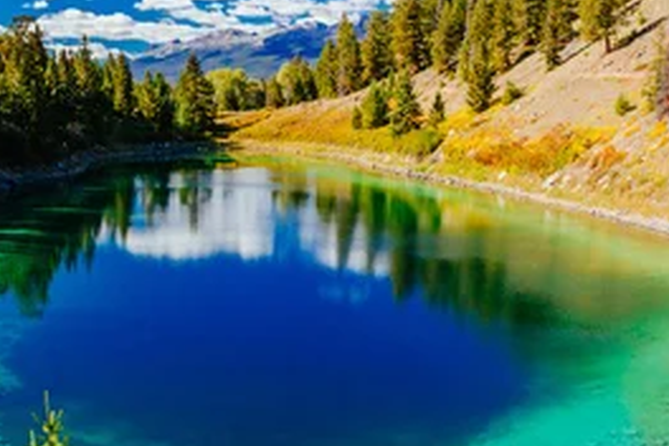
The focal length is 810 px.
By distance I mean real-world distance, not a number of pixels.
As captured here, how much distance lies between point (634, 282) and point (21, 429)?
4103 centimetres

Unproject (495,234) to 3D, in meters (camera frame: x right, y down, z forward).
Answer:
(13.71, 1.16, 72.85)

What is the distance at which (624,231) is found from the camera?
244 feet

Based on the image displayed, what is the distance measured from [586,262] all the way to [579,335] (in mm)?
19351

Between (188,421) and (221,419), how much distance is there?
1.26 metres

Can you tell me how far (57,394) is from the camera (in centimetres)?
3121

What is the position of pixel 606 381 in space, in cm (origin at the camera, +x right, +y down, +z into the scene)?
(1148, 687, 3591)

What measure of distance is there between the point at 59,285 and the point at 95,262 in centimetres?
795

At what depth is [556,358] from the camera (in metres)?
39.0

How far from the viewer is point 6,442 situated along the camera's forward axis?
2658 centimetres

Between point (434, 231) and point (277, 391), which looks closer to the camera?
point (277, 391)

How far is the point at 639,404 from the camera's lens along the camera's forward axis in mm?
33188

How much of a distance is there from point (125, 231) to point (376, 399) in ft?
150

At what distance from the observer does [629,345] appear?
1622 inches

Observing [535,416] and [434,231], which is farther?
[434,231]

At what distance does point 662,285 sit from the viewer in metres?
54.3

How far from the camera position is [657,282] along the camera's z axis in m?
55.0

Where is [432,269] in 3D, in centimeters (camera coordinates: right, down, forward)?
(662, 340, 5783)

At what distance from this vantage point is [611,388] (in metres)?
35.0

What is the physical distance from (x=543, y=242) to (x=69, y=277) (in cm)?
3858
